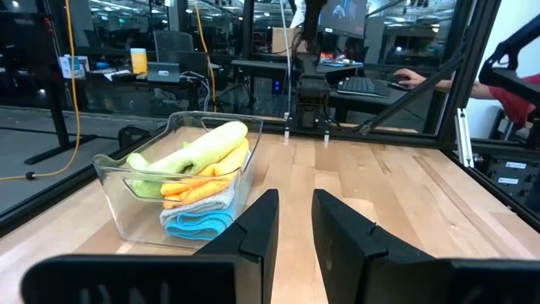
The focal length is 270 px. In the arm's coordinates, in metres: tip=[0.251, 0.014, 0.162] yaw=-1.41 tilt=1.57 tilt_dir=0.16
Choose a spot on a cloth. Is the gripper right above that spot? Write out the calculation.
Cloth: at (216, 202)
Where the gripper would land: below the picture
Gap right in the picture ~ -0.072 m
Gap up in the picture ~ 0.199 m
Picture right, in the arm's axes = (cos(yaw), sin(yaw)) = (cos(-1.41), sin(-1.41)) = (0.160, -0.987)
Picture up, in the arm's axes = (-sin(yaw), cos(yaw)) = (0.987, 0.160)
Move = gap right * picture right + gap up * picture up = -0.072 * (0.160, -0.987) + 0.199 * (0.987, 0.160) = (0.185, 0.103) m
Target = tip + move = (0.251, 0.014) + (0.185, 0.103) = (0.436, 0.117) m
Length of the move = sqrt(0.185**2 + 0.103**2) = 0.212 m
Lined up (within 0.02 m)? 0.212 >= 0.02, so no
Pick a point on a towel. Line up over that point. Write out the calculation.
Towel: at (191, 226)
Where the gripper would land: below the picture
Gap right in the picture ~ -0.102 m
Gap up in the picture ~ 0.192 m
Picture right, in the arm's axes = (cos(yaw), sin(yaw)) = (cos(-1.41), sin(-1.41)) = (0.160, -0.987)
Picture up, in the arm's axes = (-sin(yaw), cos(yaw)) = (0.987, 0.160)
Move = gap right * picture right + gap up * picture up = -0.102 * (0.160, -0.987) + 0.192 * (0.987, 0.160) = (0.173, 0.131) m
Target = tip + move = (0.251, 0.014) + (0.173, 0.131) = (0.424, 0.145) m
Length of the move = sqrt(0.173**2 + 0.131**2) = 0.217 m
Lined up already (within 0.02 m)? 0.217 >= 0.02, so no
